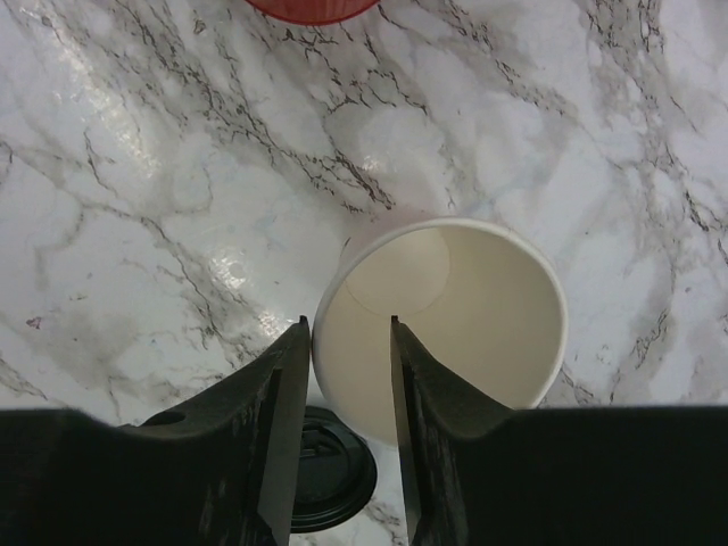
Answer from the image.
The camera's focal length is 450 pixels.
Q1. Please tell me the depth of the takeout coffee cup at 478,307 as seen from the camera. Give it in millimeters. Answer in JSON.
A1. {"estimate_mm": 212}

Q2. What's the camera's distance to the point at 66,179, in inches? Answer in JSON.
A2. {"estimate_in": 9.0}

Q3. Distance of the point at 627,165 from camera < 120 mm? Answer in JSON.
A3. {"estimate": false}

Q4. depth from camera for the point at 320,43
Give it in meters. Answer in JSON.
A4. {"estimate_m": 0.222}

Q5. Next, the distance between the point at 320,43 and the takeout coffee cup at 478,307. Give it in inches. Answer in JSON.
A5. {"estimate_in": 6.0}

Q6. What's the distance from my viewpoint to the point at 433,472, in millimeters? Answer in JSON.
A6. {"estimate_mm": 67}

